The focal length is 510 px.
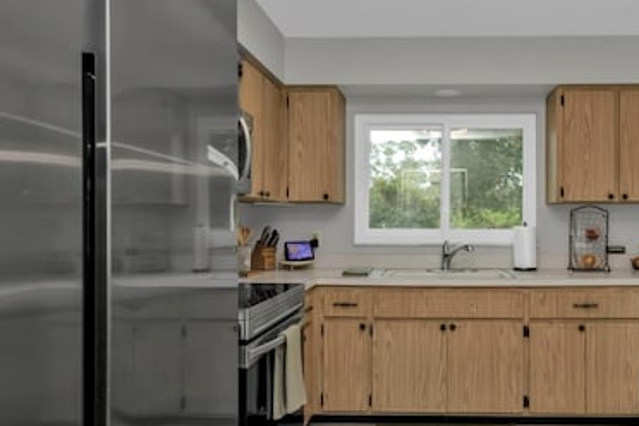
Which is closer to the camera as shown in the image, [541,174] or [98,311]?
[98,311]

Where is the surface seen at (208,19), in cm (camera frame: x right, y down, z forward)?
(-22, -41, 114)

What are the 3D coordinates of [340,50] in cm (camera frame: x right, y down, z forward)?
(16, -110, 347)

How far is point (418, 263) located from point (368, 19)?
1.72 meters

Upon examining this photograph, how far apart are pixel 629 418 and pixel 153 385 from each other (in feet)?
10.1

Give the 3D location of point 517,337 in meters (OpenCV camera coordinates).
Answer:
(1.22, 0.77, 2.94)

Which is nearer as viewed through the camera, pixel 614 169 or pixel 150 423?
pixel 150 423

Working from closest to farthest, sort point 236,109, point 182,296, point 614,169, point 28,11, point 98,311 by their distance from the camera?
1. point 28,11
2. point 98,311
3. point 182,296
4. point 236,109
5. point 614,169

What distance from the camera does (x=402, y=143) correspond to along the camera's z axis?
12.5 ft

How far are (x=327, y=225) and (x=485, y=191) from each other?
121 centimetres

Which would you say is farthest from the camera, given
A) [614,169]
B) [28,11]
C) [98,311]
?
[614,169]

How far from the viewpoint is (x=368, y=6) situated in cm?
292

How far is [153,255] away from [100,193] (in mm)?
161

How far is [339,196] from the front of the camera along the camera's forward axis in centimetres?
362

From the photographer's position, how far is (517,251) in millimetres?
3401

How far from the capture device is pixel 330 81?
3490mm

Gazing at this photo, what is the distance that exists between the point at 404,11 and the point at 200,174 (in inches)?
90.3

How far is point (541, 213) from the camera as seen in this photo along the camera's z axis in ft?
11.5

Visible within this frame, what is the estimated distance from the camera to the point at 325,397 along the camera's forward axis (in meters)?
3.17

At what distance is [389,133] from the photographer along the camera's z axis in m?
3.82

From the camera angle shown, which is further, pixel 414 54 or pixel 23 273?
pixel 414 54

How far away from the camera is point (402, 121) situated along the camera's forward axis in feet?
12.4

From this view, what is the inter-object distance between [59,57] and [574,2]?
9.21ft
